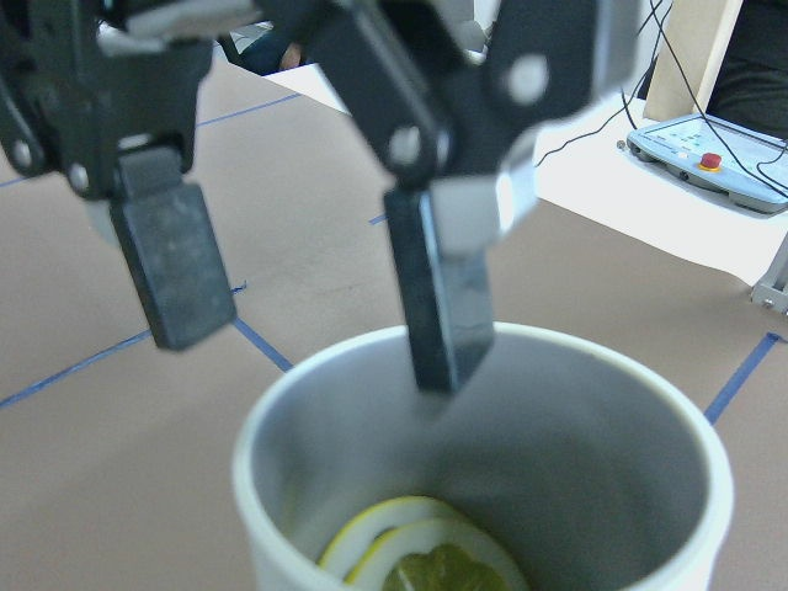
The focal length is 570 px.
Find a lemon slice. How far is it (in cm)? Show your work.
Position in the image: (398, 511)
Endpoints: (319, 561), (440, 501)
Apparent size = √((440 - 319)² + (561 - 501)²) = 135 px
Real size ≈ 4.1 cm
Depth = focal length × real size / apparent size = 570 × 4.1 / 135 = 17.3 cm
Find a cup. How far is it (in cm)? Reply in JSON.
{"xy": [579, 458], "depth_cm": 16.3}
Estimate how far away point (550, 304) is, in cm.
55.9
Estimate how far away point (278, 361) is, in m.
0.50
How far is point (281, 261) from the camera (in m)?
0.62
